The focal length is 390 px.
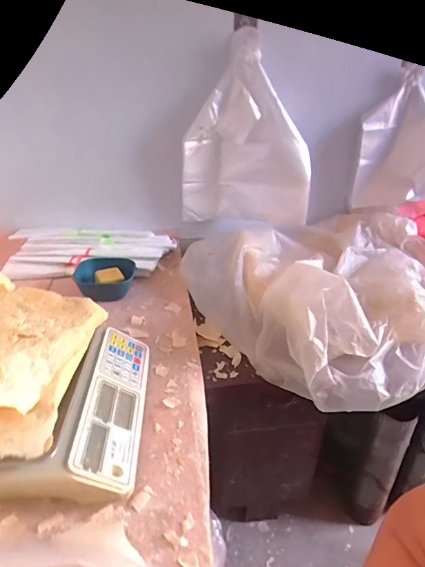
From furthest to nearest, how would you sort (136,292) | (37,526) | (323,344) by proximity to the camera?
(136,292) → (323,344) → (37,526)

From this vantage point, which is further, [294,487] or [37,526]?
[294,487]

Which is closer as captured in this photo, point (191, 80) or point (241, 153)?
point (191, 80)

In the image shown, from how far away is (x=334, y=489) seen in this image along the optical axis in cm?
129.2

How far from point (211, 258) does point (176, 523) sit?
0.655 meters

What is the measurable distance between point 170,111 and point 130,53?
0.599 ft

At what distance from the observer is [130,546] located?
477 millimetres

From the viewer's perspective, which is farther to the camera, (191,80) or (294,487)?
(294,487)

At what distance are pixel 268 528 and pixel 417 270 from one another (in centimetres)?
92.8

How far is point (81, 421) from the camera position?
547 mm

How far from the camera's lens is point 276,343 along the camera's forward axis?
82.8 centimetres

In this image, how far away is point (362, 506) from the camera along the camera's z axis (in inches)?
50.76

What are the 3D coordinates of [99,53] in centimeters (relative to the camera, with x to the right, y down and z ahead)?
(-31.4, -64.0, 108.8)

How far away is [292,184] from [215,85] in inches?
14.12

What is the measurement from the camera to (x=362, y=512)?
4.240ft

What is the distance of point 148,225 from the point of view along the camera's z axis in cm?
134.0

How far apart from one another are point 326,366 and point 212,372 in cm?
23.4

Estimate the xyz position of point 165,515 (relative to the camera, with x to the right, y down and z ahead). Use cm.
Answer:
(-6.3, 31.2, 52.6)

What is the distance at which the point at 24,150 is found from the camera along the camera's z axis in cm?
127.6

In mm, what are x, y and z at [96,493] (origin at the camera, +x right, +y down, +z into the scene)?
(-150, 270, 504)

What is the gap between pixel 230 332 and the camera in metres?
0.869

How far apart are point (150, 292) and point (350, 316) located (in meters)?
0.534

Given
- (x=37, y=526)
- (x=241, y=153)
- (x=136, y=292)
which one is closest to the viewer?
(x=37, y=526)
